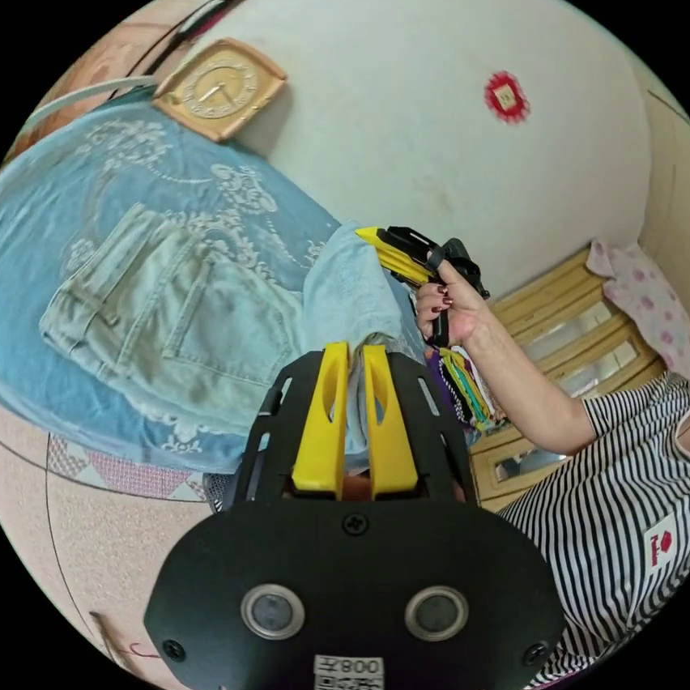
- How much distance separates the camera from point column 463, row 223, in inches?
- That's 61.5 in.
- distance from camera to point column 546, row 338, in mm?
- I'd estimate 1767 mm.
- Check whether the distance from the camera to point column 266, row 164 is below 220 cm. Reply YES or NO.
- YES
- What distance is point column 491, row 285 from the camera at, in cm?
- Depth: 207.7 cm.
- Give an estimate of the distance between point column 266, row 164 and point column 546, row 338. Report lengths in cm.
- approx 286.4 cm
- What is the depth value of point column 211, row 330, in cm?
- The camera is 44.5 cm from point column 211, row 330.
